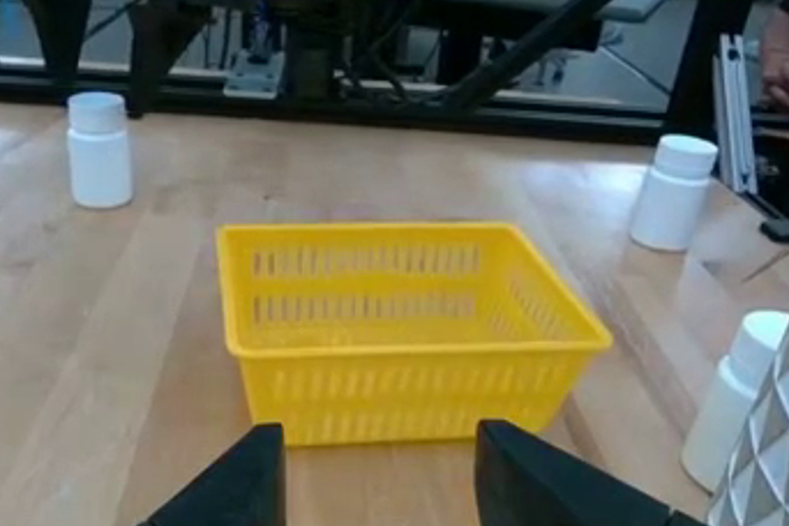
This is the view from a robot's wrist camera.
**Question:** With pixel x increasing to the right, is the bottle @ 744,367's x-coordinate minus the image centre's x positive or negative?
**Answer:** Positive.

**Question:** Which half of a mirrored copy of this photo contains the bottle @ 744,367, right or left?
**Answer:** Left.

